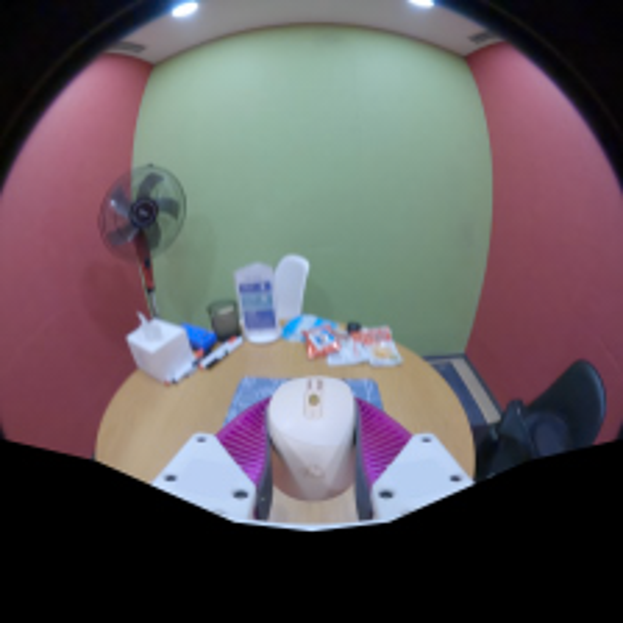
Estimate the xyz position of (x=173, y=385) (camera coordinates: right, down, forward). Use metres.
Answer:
(-0.325, 0.175, 0.486)

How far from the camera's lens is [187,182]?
1146 millimetres

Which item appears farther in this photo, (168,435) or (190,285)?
(190,285)

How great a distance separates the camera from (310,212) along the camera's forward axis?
1.256 metres

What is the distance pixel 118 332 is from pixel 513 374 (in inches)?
98.72

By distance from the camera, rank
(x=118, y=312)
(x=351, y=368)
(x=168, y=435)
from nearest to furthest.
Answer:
(x=168, y=435), (x=351, y=368), (x=118, y=312)

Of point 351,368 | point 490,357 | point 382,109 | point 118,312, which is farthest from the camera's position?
point 490,357

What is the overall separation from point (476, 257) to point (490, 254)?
0.114 metres

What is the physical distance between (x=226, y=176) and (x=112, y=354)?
4.212 feet

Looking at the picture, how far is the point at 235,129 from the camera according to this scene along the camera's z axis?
1.019 meters

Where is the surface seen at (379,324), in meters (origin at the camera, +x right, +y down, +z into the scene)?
(0.447, 0.087, 1.566)

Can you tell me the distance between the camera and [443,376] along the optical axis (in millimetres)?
1595

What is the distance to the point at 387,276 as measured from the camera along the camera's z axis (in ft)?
4.643

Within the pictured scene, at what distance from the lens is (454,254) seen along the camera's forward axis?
1.333 meters

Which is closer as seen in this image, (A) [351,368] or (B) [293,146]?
(A) [351,368]

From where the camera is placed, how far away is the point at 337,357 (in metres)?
0.589

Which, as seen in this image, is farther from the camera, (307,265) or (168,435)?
(307,265)

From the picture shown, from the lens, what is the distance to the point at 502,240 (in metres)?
1.136

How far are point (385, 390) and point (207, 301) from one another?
4.377 ft

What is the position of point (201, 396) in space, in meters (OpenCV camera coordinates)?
(-0.238, 0.184, 0.464)

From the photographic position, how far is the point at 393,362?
557mm

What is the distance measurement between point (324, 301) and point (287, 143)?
0.963 meters

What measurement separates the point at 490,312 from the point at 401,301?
66.7cm
